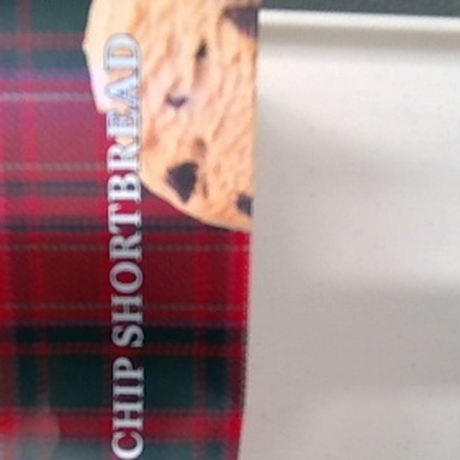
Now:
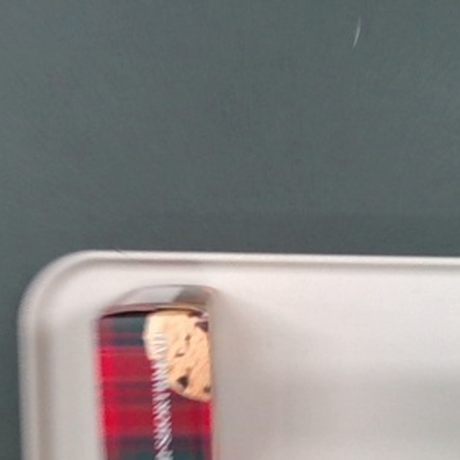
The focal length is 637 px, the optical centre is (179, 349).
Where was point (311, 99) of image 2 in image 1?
out of view
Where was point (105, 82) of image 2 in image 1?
out of view
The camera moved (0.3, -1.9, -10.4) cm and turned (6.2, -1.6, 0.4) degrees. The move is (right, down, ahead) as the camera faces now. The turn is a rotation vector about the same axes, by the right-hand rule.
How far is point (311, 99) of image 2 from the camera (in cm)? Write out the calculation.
Match in image 1: out of view, so can't triangulate
Estimated depth: about 26.5 cm
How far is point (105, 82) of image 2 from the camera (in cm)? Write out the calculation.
Match in image 1: out of view, so can't triangulate
Estimated depth: about 26.4 cm
